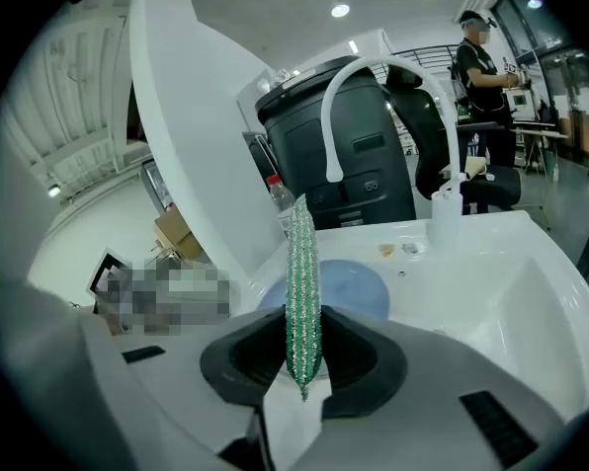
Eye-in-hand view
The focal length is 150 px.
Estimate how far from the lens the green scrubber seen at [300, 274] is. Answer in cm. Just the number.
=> 10.0
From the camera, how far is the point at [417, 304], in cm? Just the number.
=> 18.0
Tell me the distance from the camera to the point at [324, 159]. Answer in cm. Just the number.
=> 53.9
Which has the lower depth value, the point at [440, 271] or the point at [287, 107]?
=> point at [440, 271]
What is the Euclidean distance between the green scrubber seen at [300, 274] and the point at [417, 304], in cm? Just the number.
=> 22.1
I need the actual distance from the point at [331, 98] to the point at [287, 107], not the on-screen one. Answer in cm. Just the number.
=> 43.7
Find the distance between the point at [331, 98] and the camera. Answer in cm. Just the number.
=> 17.6
